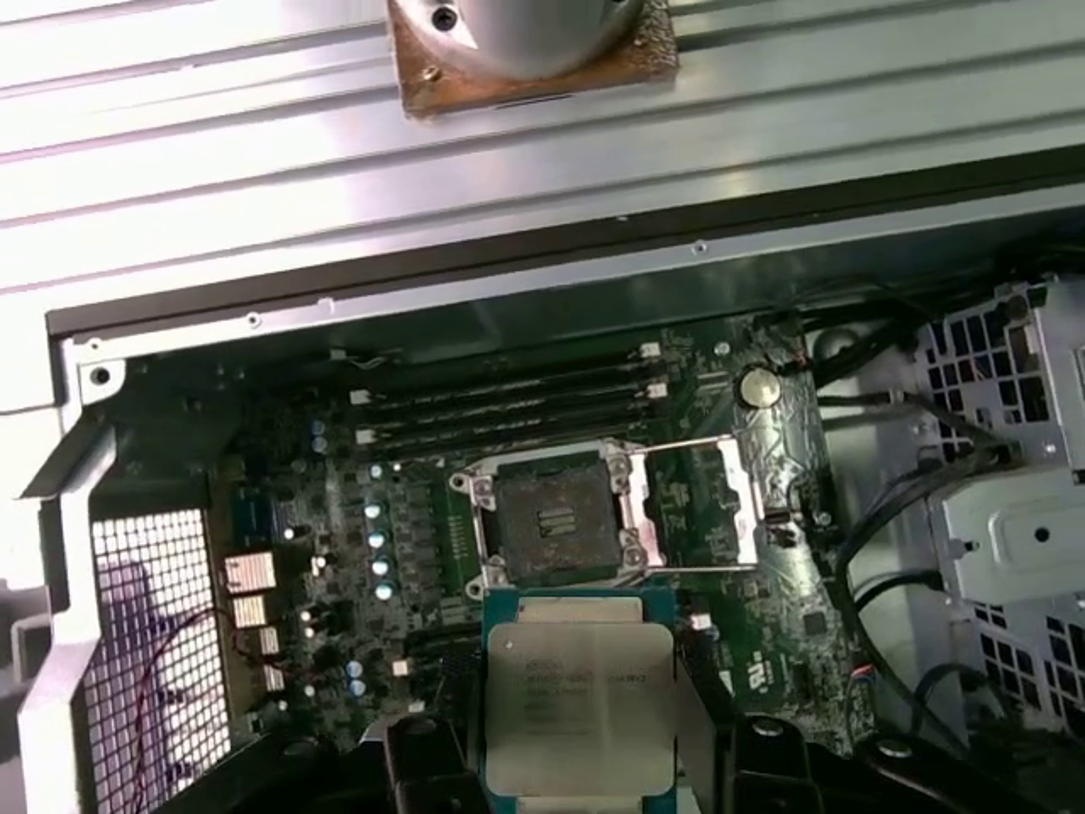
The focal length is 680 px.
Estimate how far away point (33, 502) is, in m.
0.215
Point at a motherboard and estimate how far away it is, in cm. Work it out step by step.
Position in the image: (397, 490)
Endpoints: (227, 577), (832, 530)
Span in pixels = √((832 - 227)² + (577 - 530)²) = 607 px
Real span ≈ 29.9 cm
Distance from the camera = focal length · real span / span in pixels = 680 · 29.9 / 607 = 33.5 cm
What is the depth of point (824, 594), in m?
0.341
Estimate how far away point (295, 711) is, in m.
0.339
